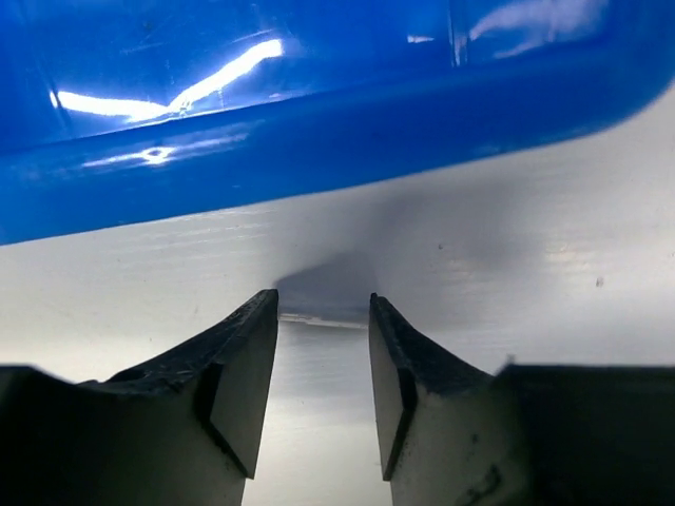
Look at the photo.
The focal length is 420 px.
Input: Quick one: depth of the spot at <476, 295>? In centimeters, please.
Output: approx. 15.2 cm
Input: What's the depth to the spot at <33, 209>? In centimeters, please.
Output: approx. 13.7 cm
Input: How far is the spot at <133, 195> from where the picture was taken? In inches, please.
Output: approx. 5.3 in
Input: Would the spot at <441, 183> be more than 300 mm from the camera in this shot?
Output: no
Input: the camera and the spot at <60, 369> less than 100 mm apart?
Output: no
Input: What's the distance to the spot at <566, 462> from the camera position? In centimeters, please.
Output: approx. 3.0 cm
